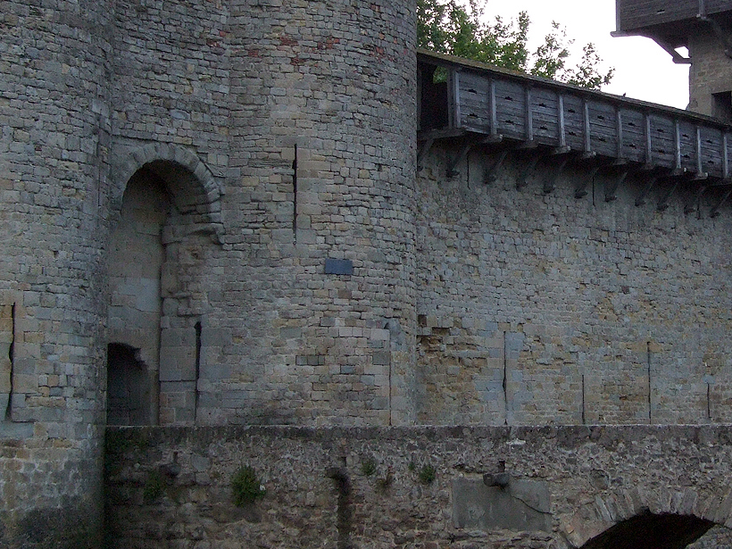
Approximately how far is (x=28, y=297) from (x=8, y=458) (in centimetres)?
153

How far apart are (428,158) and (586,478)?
8.00 m

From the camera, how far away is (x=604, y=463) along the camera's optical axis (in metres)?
13.0

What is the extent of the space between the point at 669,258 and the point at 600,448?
11.7 metres

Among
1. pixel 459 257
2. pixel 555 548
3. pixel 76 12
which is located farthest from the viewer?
pixel 459 257

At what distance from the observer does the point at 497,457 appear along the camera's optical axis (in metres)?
13.6

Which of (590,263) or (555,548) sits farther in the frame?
(590,263)

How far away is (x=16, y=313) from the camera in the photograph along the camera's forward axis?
598 inches

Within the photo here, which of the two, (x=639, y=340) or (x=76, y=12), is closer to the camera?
(x=76, y=12)

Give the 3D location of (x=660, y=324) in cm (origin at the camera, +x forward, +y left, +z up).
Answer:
(2398, -457, -78)

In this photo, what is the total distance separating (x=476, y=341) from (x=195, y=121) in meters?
5.17

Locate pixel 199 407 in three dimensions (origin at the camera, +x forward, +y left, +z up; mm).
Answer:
(18260, 1906, -1524)

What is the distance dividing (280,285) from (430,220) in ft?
10.0

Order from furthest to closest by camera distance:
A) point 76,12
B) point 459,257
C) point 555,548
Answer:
point 459,257
point 76,12
point 555,548

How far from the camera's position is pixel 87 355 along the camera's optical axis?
15909mm

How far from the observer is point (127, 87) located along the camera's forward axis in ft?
57.4

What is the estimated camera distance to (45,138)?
15.5 m

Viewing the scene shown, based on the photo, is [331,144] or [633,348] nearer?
[331,144]

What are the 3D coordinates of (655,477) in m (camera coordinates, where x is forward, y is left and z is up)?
(12.69, -2.37, -1.66)

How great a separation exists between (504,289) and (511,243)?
68cm

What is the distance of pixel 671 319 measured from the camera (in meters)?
24.2

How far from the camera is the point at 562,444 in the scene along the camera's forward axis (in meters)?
13.2

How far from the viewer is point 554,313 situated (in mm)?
22129
